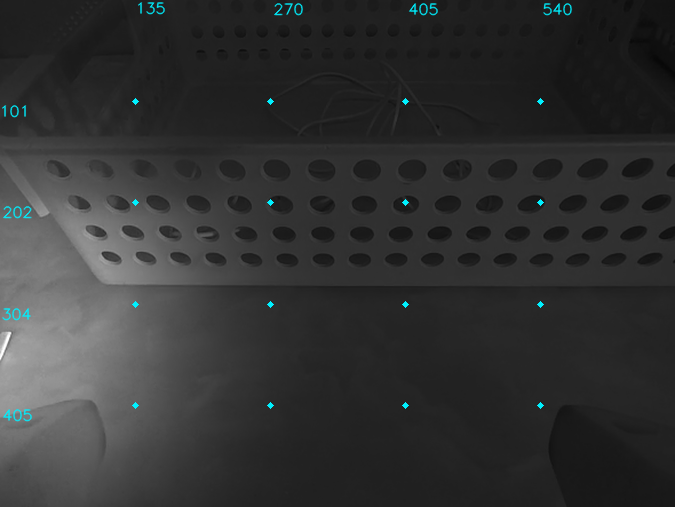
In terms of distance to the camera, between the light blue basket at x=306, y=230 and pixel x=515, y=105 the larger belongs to pixel x=515, y=105.
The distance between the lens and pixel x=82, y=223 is 166mm.
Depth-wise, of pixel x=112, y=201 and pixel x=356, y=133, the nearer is pixel x=112, y=201.
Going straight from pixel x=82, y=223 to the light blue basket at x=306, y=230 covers 85mm.
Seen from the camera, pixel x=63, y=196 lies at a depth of 154mm.
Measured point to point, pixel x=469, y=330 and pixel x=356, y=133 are 149mm apart.
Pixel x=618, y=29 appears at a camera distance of 261mm.
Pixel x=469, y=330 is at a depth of 190mm.
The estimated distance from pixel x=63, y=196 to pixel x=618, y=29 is 297mm.
